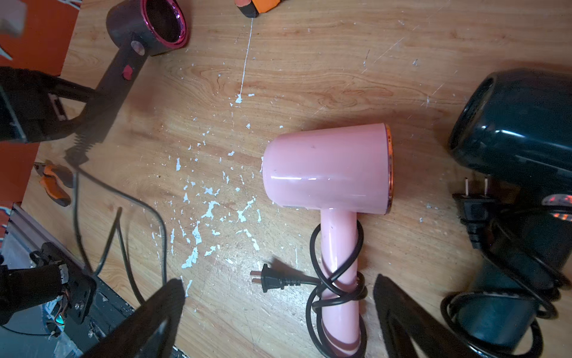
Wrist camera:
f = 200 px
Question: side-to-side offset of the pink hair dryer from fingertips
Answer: Approximately 3.8 centimeters to the right.

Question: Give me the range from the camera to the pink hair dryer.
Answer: Looks like 16.8 centimeters.

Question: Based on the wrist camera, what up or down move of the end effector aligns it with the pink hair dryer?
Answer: It's 1.6 centimeters up.

